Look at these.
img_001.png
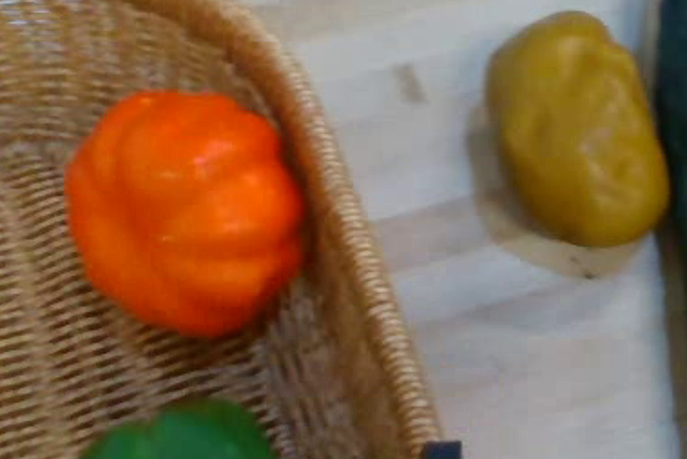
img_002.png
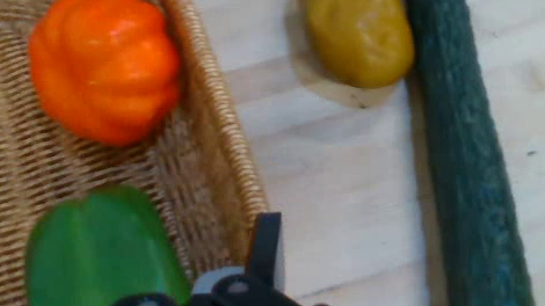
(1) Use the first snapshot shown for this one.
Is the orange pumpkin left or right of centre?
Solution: left
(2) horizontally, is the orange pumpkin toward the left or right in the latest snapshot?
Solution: left
